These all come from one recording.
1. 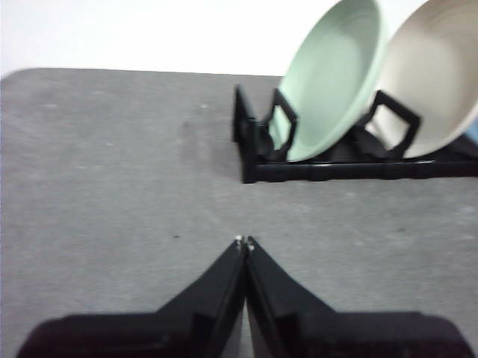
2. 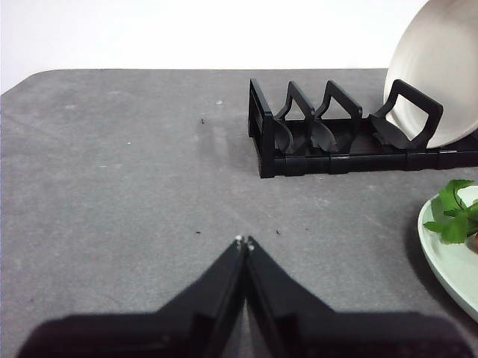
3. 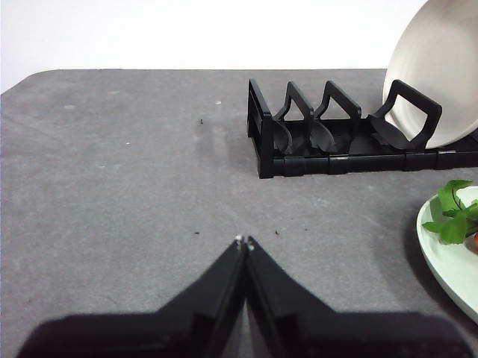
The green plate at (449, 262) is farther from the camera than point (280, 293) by 19.7 cm.
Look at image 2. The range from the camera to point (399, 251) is 29.6 cm.
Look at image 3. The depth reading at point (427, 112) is 39.3 cm.
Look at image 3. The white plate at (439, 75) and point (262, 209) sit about 29.4 cm from each other.
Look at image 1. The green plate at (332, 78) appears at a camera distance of 40.1 cm.
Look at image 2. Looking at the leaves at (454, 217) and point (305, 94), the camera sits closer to the leaves at (454, 217).
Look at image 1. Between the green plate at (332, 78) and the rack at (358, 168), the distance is 11.1 cm.
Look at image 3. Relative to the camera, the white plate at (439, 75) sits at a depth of 43.1 cm.
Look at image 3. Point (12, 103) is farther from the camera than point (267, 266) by 44.3 cm.
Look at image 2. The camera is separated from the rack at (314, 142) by 41.4 cm.
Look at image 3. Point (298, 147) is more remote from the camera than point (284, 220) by 7.0 cm.
